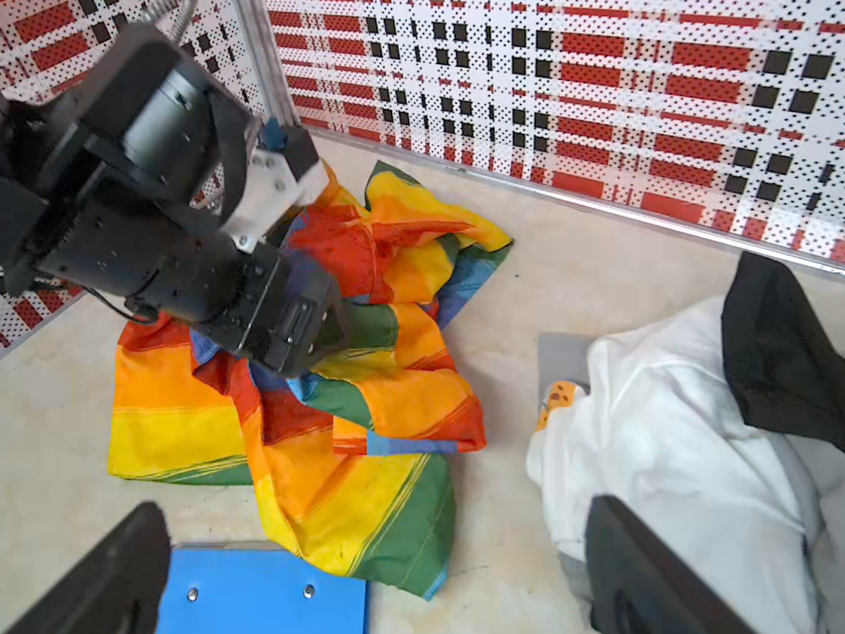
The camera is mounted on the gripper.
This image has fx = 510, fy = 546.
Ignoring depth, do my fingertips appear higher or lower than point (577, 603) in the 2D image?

Higher

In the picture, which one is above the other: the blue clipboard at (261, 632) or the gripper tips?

The gripper tips

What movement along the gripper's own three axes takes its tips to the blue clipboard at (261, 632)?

Left 3.2 inches, down 11.6 inches, forward 5.5 inches

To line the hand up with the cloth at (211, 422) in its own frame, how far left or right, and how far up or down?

Left 6.1 inches, down 10.3 inches

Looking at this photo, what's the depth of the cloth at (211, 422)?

Approximately 18.5 inches

